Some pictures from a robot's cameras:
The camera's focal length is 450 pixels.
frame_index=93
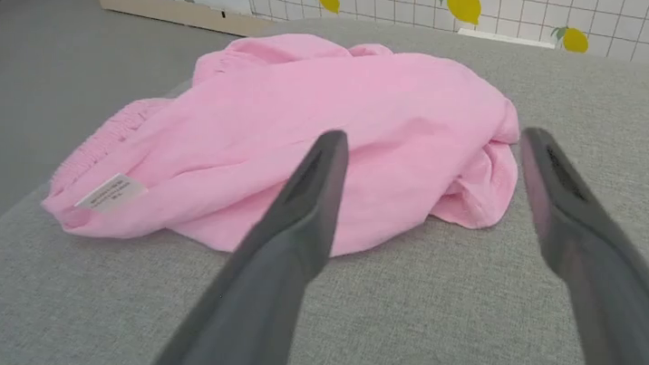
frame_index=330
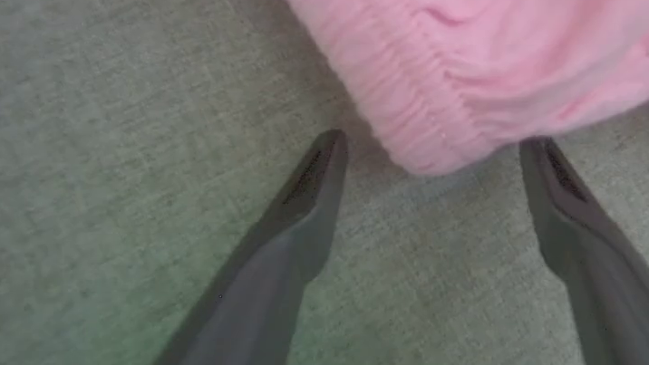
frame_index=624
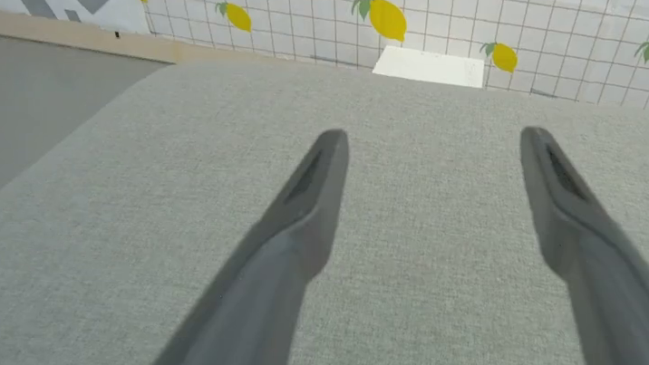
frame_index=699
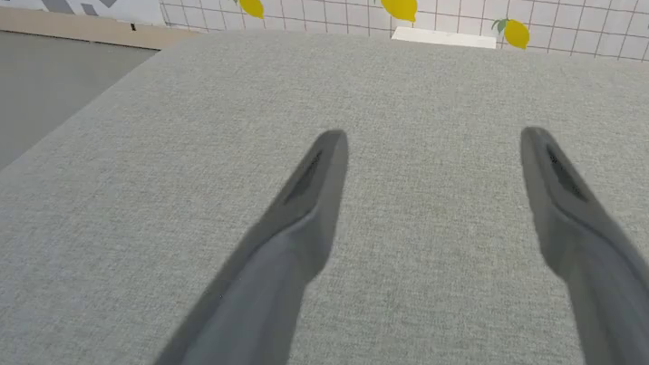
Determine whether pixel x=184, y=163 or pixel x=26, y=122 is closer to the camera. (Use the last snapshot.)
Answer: Pixel x=184, y=163.
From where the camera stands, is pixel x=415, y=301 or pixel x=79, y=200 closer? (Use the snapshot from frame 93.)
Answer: Pixel x=415, y=301.
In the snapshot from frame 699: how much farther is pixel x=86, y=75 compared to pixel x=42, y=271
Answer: 0.887 m.
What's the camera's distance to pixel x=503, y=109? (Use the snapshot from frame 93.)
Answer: 0.283 m.
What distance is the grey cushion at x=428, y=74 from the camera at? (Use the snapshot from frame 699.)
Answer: 0.365 m.
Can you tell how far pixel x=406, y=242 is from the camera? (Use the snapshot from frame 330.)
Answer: 0.109 m.
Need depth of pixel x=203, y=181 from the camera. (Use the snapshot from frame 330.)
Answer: 0.105 m.
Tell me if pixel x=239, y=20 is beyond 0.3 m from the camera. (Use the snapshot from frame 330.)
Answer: No.
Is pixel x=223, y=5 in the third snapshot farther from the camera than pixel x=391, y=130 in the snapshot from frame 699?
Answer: Yes.
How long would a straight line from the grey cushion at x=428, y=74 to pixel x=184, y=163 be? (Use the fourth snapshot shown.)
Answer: 0.199 m.
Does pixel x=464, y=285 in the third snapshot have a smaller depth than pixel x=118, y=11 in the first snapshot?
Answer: Yes.
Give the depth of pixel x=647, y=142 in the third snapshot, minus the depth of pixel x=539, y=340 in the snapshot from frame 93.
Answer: 0.124 m.
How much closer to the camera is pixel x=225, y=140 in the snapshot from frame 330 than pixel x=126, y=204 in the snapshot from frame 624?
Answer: 0.228 m.
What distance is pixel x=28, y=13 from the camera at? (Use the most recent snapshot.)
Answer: 1.247 m.
